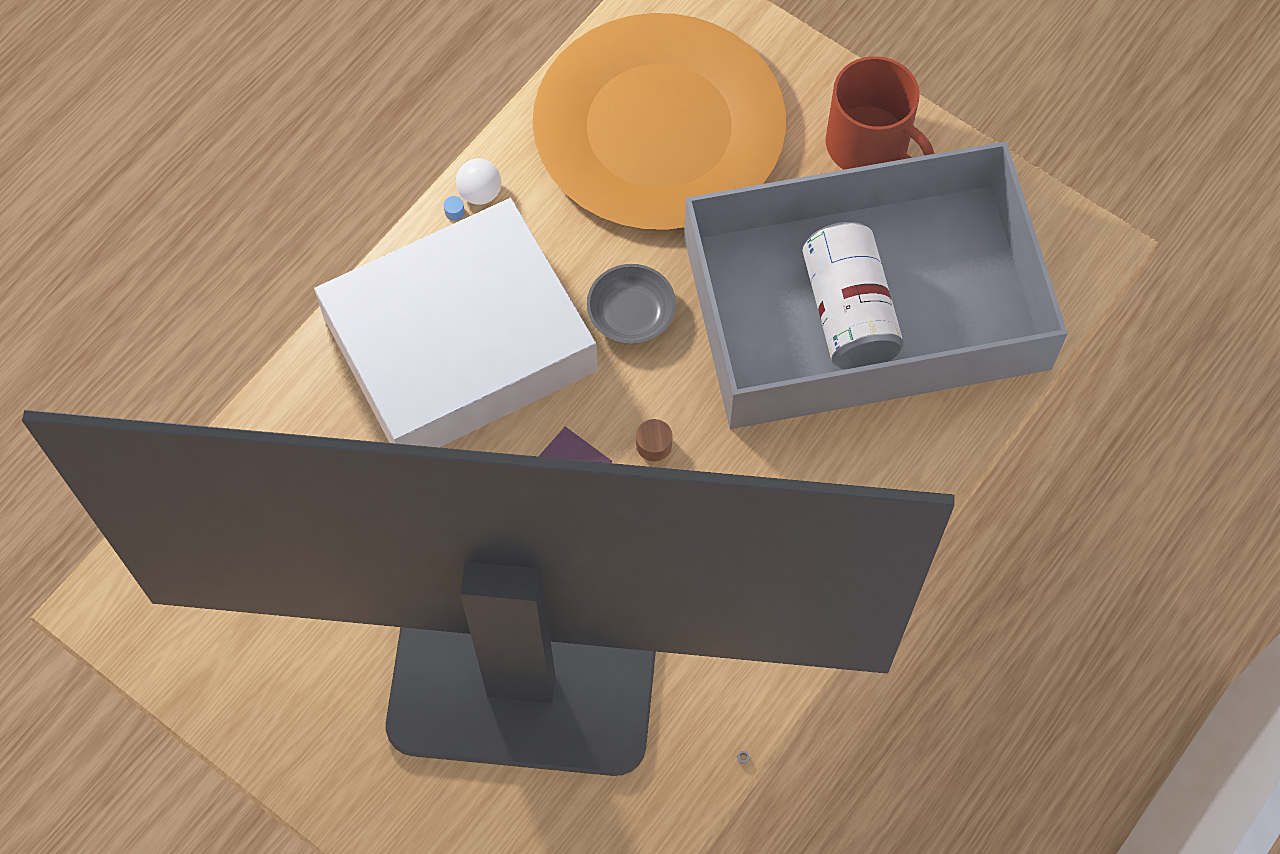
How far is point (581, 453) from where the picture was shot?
5.794ft

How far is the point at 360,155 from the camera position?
9.384ft

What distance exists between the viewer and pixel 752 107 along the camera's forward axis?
1.90 meters

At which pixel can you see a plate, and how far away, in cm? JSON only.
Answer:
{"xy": [657, 117], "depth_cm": 190.5}

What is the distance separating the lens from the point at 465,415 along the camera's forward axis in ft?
5.71

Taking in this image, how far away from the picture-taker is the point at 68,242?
9.199 ft

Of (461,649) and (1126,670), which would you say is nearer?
(461,649)

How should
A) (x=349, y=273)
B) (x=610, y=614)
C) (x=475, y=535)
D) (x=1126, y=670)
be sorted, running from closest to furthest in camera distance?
(x=475, y=535) → (x=610, y=614) → (x=349, y=273) → (x=1126, y=670)

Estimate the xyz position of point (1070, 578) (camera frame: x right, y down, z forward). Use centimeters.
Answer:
(56.6, 19.9, 260.0)

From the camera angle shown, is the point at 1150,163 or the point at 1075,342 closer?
the point at 1075,342

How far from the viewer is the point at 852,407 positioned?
5.861 feet

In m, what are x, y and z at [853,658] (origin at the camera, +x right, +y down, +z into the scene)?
(0.168, 0.182, 1.556)

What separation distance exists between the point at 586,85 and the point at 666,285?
0.24 m

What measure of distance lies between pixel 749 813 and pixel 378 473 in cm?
130.4

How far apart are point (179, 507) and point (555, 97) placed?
0.68m

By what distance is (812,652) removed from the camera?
155.3 cm

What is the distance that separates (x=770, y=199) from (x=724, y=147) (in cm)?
10.5

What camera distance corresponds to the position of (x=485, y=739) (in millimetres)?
1654

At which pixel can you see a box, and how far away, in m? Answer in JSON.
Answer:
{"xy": [458, 328], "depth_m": 1.754}
